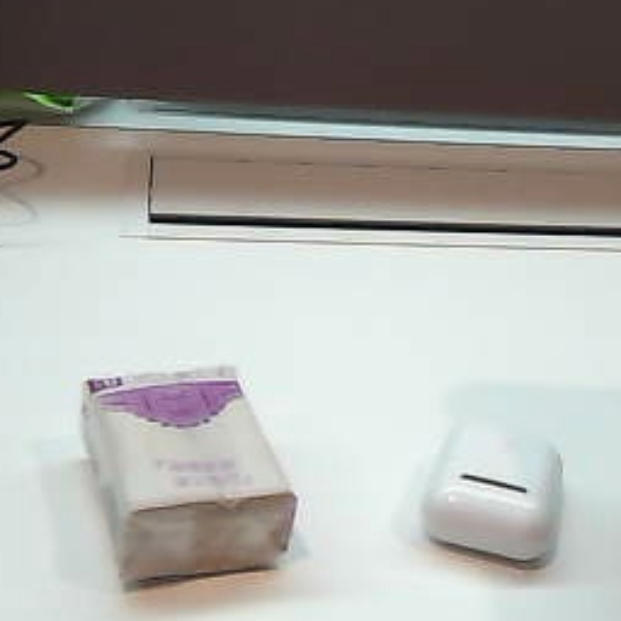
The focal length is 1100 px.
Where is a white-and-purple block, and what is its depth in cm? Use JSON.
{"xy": [183, 469], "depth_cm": 32.5}
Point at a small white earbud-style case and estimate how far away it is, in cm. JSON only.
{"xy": [496, 491], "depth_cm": 34.1}
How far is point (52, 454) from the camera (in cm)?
37.3
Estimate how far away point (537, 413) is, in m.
0.427
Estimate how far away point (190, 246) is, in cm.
52.5
